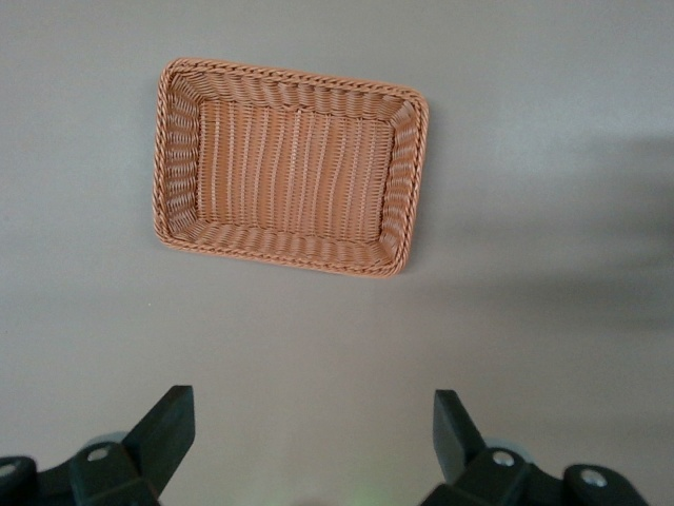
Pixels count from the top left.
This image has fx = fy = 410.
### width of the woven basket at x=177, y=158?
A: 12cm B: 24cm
B: 24cm

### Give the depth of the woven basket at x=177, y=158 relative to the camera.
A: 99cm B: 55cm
B: 55cm

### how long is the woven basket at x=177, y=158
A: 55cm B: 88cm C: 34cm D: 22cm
C: 34cm

